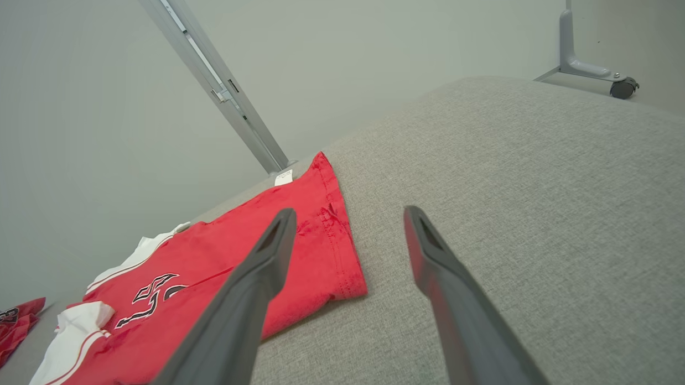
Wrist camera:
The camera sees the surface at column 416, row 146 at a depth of 0.326 m.
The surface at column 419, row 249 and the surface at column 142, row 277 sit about 0.391 m from each other.
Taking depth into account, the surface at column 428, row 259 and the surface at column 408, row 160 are 0.239 m apart.
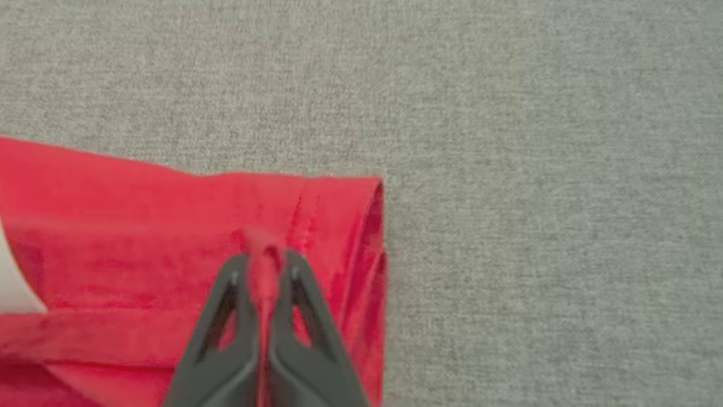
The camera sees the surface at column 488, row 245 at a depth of 0.168 m.
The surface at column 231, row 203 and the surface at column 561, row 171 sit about 0.093 m from each other.
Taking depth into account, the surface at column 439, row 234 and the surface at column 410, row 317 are 0.025 m apart.
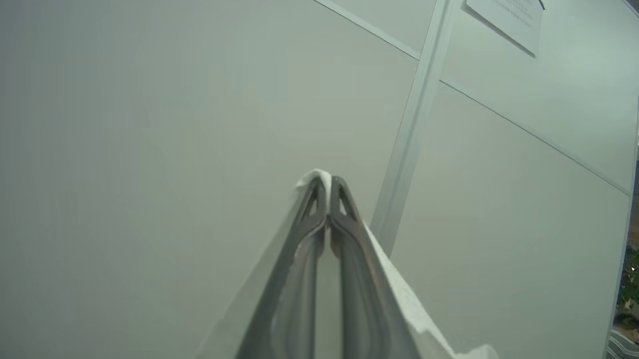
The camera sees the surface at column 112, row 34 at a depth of 0.313 m.
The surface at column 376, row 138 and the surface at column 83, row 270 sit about 0.463 m from each other.
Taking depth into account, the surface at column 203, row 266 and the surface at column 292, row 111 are 0.262 m apart.
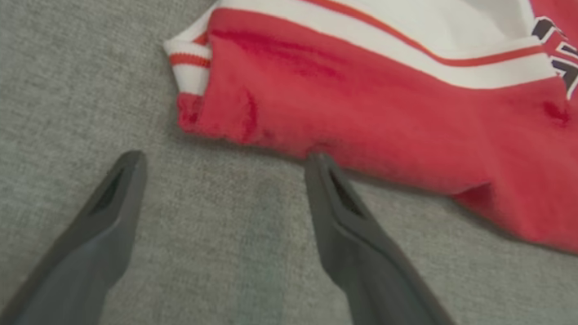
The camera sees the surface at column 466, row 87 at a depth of 0.161 m.
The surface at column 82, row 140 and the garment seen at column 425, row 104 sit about 0.109 m from each other.
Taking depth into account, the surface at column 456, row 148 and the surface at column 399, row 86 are 0.027 m apart.
